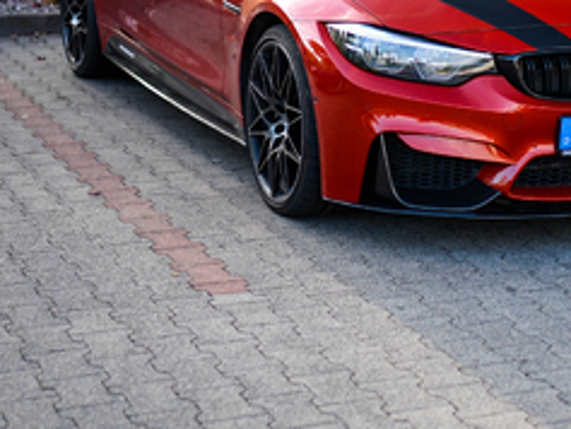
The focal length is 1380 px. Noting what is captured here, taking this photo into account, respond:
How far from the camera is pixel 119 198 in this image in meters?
6.08

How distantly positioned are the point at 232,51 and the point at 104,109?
1977mm

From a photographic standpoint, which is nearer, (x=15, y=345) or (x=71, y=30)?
(x=15, y=345)

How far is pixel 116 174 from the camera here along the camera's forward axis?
21.2 feet

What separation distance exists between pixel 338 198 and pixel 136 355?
1255mm

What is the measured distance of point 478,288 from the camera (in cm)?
490

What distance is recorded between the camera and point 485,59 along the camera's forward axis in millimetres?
5012

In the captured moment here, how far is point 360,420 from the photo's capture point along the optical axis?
12.7 ft

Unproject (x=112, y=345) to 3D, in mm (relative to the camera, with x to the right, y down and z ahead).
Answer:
(-536, 408, 4466)

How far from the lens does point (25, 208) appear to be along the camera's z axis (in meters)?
5.96

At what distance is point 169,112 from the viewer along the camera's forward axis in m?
7.71

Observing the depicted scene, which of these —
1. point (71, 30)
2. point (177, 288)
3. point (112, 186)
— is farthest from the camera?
point (71, 30)

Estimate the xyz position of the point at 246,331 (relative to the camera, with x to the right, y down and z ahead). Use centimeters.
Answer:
(-12, 38, 456)

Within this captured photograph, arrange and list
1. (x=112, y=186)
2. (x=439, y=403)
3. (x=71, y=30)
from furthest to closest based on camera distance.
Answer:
1. (x=71, y=30)
2. (x=112, y=186)
3. (x=439, y=403)

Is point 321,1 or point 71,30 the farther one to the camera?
point 71,30

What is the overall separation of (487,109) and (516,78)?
0.17m

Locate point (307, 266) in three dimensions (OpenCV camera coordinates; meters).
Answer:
(0.08, 0.19, 5.16)

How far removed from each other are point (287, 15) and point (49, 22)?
5148 mm

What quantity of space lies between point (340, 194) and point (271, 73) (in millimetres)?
644

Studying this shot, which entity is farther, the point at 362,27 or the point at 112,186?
the point at 112,186

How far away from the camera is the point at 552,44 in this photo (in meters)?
5.03

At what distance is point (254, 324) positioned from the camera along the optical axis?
4.62 meters

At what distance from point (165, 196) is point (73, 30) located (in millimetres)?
2760
